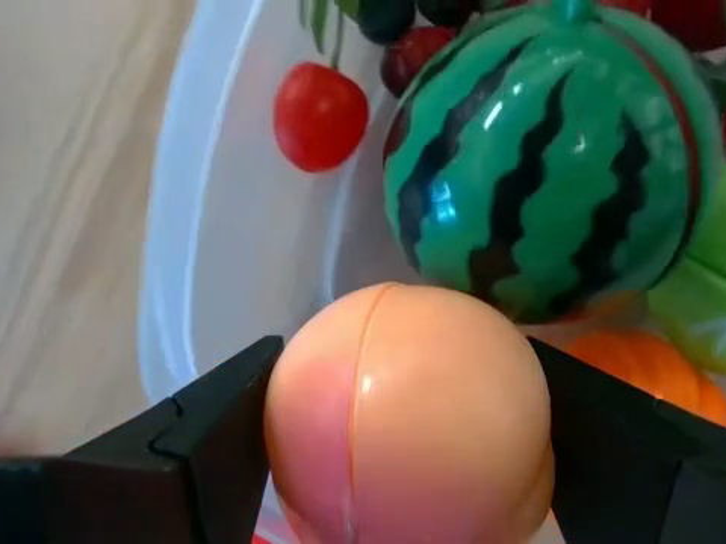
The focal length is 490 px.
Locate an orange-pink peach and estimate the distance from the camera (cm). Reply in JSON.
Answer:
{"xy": [407, 411], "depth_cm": 7.4}

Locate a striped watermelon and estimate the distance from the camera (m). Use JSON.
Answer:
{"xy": [549, 151], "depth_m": 0.083}

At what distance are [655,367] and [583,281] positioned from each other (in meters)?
0.04

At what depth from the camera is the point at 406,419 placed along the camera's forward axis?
0.241ft

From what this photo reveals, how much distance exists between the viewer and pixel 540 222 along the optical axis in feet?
0.28

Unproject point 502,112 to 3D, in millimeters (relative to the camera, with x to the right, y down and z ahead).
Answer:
(24, -27, 84)

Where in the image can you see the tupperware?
(185,227)

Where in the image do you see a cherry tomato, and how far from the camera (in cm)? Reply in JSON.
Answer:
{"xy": [321, 117], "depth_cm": 12.4}

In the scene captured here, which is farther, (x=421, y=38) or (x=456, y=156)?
(x=421, y=38)

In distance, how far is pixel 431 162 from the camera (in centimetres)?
9.2

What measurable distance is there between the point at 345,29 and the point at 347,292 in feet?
0.24

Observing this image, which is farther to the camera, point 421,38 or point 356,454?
point 421,38

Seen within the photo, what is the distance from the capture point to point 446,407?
2.91 inches

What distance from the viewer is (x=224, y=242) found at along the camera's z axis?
0.477 ft

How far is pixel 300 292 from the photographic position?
146mm

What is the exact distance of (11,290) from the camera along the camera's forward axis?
0.15m

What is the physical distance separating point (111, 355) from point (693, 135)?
0.524 ft

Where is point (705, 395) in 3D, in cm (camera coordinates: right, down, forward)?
(7.8, 2.8, 10.9)

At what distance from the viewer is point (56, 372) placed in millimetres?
153

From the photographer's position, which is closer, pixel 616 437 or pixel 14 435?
pixel 616 437

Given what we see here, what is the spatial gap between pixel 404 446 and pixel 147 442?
0.117ft
